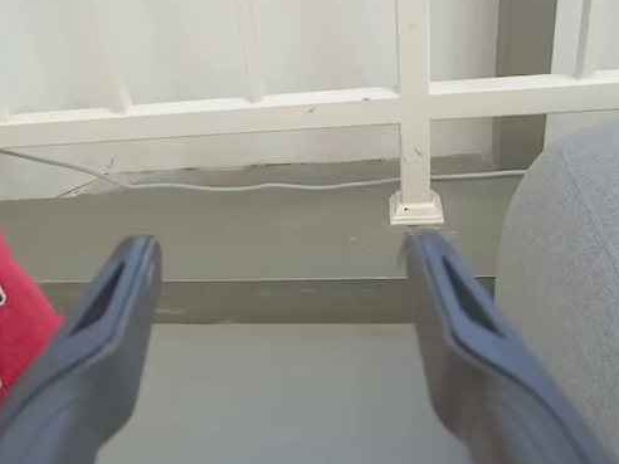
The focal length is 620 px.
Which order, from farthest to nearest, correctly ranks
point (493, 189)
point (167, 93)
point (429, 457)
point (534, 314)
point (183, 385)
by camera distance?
point (167, 93), point (493, 189), point (183, 385), point (429, 457), point (534, 314)

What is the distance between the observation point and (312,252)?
2.685 ft

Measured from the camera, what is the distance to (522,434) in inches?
2.84

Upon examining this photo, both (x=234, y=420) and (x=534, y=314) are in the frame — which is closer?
(x=534, y=314)

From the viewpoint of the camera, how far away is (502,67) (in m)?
0.93

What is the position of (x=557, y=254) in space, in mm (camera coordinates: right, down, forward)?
(162, 15, 416)

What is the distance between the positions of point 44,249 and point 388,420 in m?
0.55

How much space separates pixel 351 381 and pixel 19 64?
30.55 inches

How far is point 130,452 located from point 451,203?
0.53 meters

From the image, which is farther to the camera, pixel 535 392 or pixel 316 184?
pixel 316 184

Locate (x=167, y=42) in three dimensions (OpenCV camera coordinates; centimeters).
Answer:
(-23.8, -32.0, 100.9)

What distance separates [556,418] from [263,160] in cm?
104.0

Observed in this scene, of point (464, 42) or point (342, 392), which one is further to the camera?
point (464, 42)

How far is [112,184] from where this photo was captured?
1.05 m

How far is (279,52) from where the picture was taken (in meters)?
1.00

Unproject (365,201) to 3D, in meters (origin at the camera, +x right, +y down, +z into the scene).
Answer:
(0.081, -0.044, 0.908)

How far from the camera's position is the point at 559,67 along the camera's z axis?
36.45 inches

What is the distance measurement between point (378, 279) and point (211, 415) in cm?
25.2

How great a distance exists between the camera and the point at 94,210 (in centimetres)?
97.8

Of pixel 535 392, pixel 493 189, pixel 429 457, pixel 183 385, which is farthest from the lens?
pixel 493 189

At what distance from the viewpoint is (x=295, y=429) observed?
673mm

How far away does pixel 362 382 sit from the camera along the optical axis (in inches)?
28.27

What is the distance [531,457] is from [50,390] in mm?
57
